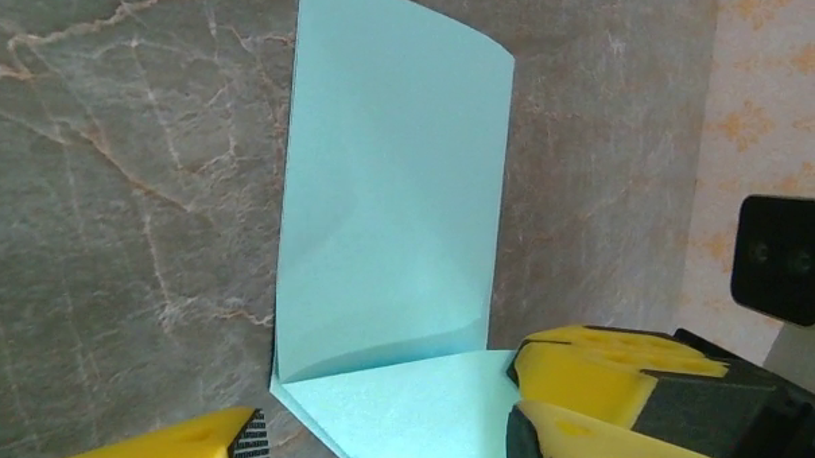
Could you work out the full three-part move from my fingertips to the paper seen at 391,220? Measure in cm. Return JSON. Count right and down and forward as positive.
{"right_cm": 0.2, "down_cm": -1.0, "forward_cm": 6.8}
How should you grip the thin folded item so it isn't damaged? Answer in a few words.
Gently, by an edge, without crumpling it.
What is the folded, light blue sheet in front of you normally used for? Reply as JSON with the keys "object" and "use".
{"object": "paper", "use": "writing, drawing or folding crafts"}
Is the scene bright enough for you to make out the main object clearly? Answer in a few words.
Yes, it's lit well enough.
